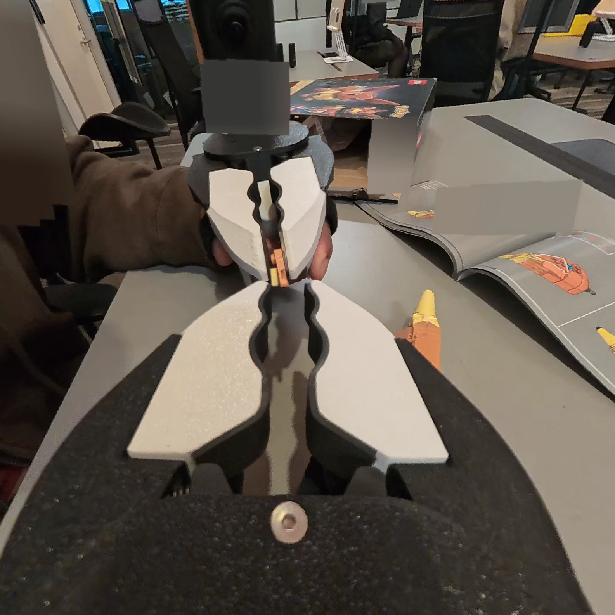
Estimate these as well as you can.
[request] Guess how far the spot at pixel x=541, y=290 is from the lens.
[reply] It's 9.9 inches away.
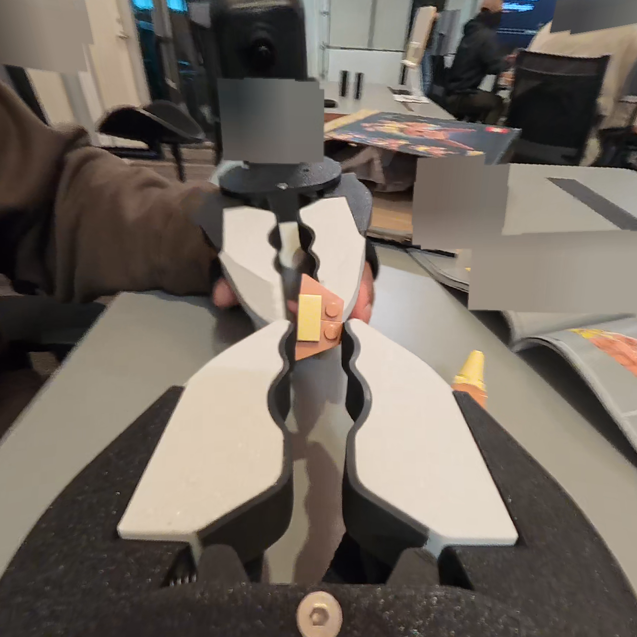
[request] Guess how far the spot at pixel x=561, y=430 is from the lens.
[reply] It's 9.3 inches away.
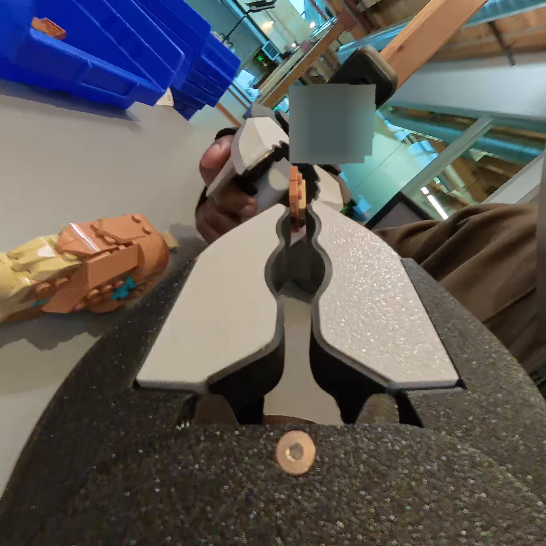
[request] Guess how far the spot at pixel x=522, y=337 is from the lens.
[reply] It's 11.1 inches away.
